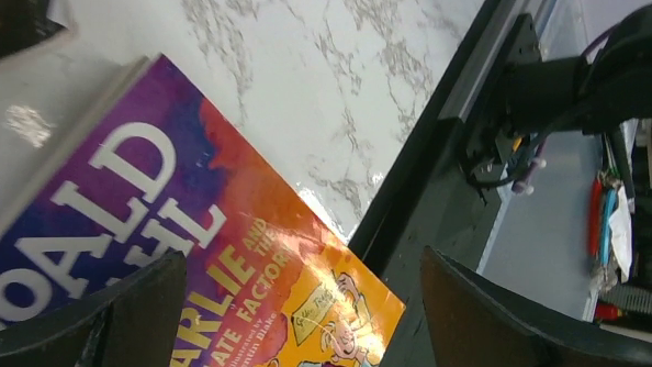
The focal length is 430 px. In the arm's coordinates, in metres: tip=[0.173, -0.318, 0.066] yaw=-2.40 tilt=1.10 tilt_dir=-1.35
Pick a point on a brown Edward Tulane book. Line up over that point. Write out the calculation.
Brown Edward Tulane book: at (7, 0)
Where the gripper would land: (246, 255)
Offset right in the picture ≈ -0.083 m
Offset up in the picture ≈ 0.069 m
Picture right, in the arm's axes = (cos(yaw), sin(yaw)) = (cos(-2.40), sin(-2.40)) = (-0.737, -0.675)
Picture up, in the arm's axes = (-sin(yaw), cos(yaw)) = (0.675, -0.737)
Move = offset right · picture right + offset up · picture up = -0.083 · (-0.737, -0.675) + 0.069 · (0.675, -0.737) = (0.108, 0.005) m
Goal = tip + move = (0.173, -0.318) + (0.108, 0.005) = (0.281, -0.313) m
Length of the move = √(0.108² + 0.005²) = 0.108 m
Lined up already (within 0.02 m)? 0.108 ≥ 0.02, so no
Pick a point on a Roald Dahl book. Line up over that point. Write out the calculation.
Roald Dahl book: at (287, 326)
Where the gripper would land: (246, 255)
Offset right in the picture ≈ 0.026 m
Offset up in the picture ≈ -0.034 m
Picture right, in the arm's axes = (cos(yaw), sin(yaw)) = (cos(-2.40), sin(-2.40)) = (-0.737, -0.675)
Picture up, in the arm's axes = (-sin(yaw), cos(yaw)) = (0.675, -0.737)
Move = offset right · picture right + offset up · picture up = 0.026 · (-0.737, -0.675) + (-0.034) · (0.675, -0.737) = (-0.042, 0.008) m
Goal = tip + move = (0.173, -0.318) + (-0.042, 0.008) = (0.131, -0.310) m
Length of the move = √((-0.042)² + 0.008²) = 0.043 m
Lined up already (within 0.02 m)? 0.043 ≥ 0.02, so no
